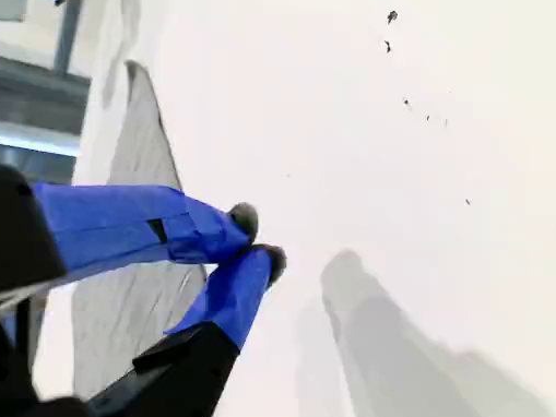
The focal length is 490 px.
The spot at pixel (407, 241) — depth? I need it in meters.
The spot at pixel (407, 241) sits about 0.139 meters away.
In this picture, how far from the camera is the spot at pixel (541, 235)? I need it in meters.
Approximately 0.106 meters.
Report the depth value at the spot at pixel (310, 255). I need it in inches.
The camera is 7.0 inches from the spot at pixel (310, 255).
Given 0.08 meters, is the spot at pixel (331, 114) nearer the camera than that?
no
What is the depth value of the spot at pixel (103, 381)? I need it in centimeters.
42.5 centimeters.
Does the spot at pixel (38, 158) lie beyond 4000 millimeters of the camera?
no
